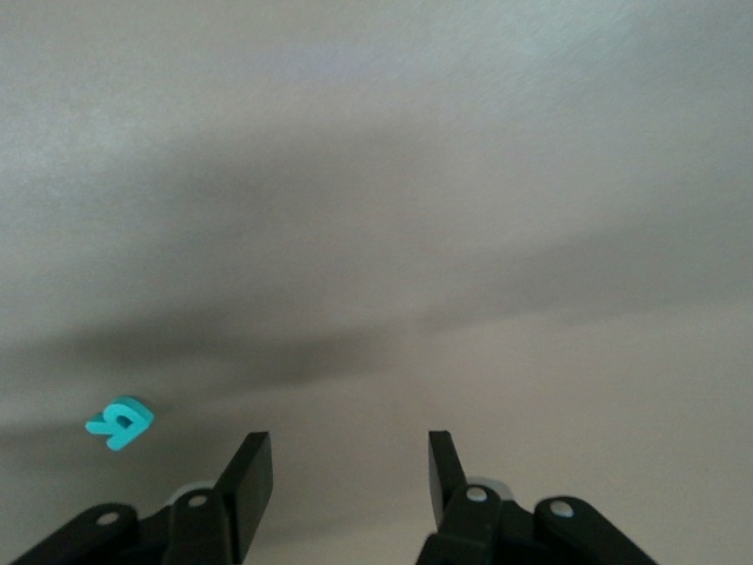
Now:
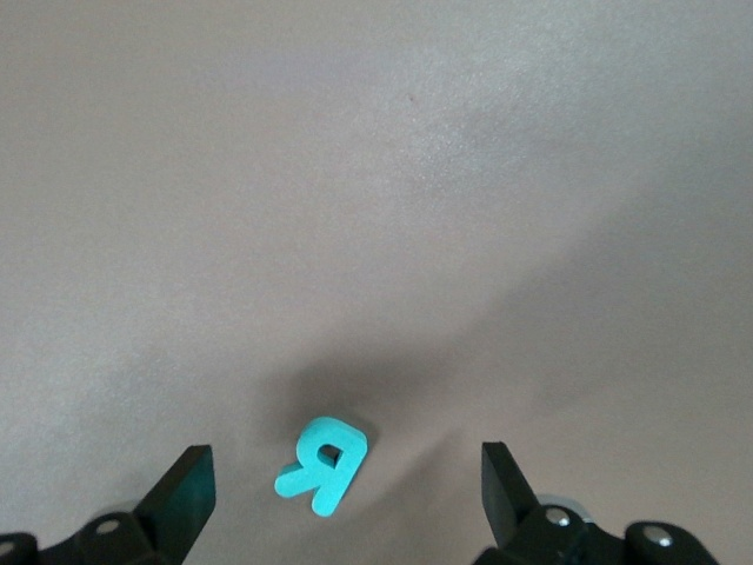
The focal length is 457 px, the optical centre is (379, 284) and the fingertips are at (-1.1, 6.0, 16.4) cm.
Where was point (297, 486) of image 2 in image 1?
[99, 430]
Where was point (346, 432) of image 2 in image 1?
[136, 414]
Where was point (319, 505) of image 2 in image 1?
[112, 444]
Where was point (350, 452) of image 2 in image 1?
[137, 424]
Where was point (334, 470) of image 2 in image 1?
[125, 430]
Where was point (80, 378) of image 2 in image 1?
out of view
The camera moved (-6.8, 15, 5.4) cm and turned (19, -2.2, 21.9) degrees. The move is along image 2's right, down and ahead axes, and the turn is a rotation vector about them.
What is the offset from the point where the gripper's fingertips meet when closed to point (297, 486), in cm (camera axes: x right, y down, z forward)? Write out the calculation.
Match in image 1: (99, 430)
Lens distortion: small
Without the rotation = (99, 430) rotated by (-19, 2.2, -21.9) degrees = (183, 736)
Parallax in y = 736 − 486 = 250 px
Pixels from centre = 736 − 284 = 452 px
Depth = (focal length × move down − pixels from centre × move ahead) ÷ parallax = (457 × 15 − 452 × 5.4) ÷ 250 = (6855 − 2440.8) ÷ 250 = 4414.2 ÷ 250 = 17.7 cm
Right of the camera = (x − centre x) × depth ÷ focal length = (297 − 379) × 17.7 ÷ 457 = -3.2 cm
Down from the camera = (y − centre y) × depth ÷ focal length = (486 − 284) × 17.7 ÷ 457 = 7.8 cm
Offset = (right, down, depth) − fingertips = (-3.2, 7.8, 17.7) − (-1.1, 6.0, 16.4) = (-2.1, 1.8, 1.3) cm
Between the fingers? no
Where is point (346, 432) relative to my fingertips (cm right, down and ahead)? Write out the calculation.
Match in image 1: (136, 414)
Lens distortion: small
Without the rotation = (136, 414) rotated by (-19, 2.2, -21.9) degrees = (220, 696)
Parallax in y = 696 − 432 = 264 px
Pixels from centre = 696 − 284 = 412 px
Depth = (focal length × move down − pixels from centre × move ahead) ÷ parallax = (457 × 15 − 412 × 5.4) ÷ 264 = (6855 − 2224.8) ÷ 264 = 4630.2 ÷ 264 = 17.5 cm
Right of the camera = (x − centre x) × depth ÷ focal length = (346 − 379) × 17.5 ÷ 457 = -1.3 cm
Down from the camera = (y − centre y) × depth ÷ focal length = (432 − 284) × 17.5 ÷ 457 = 5.7 cm
Offset = (right, down, depth) − fingertips = (-1.3, 5.7, 17.5) − (-1.1, 6.0, 16.4) = (-0.2, -0.3, 1.1) cm
Between the fingers? maybe
